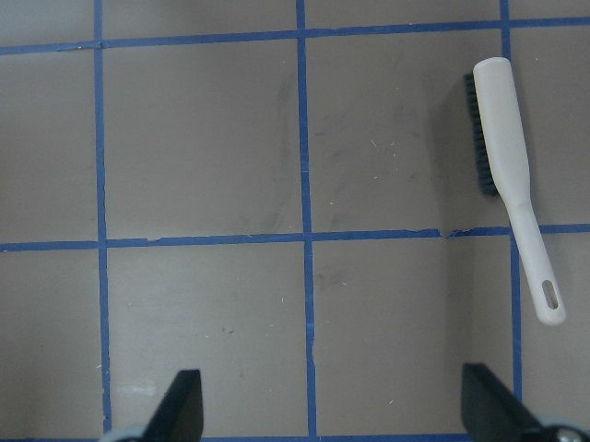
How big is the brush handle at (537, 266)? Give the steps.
Actual size: about 12.0 cm
Endpoints: (520, 203), (554, 324)
Apparent size = sqrt((554 - 520)^2 + (324 - 203)^2) = 126 px
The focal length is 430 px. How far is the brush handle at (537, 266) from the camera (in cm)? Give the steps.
Distance = focal length * actual size / apparent size = 430 * 12.0 / 126 = 41.0 cm
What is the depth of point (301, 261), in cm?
49.8
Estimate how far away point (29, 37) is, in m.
0.51
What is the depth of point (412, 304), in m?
0.49
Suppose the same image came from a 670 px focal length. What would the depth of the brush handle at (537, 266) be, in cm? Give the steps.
Distance = focal length * actual size / apparent size = 670 * 12.0 / 126 = 63.8 cm
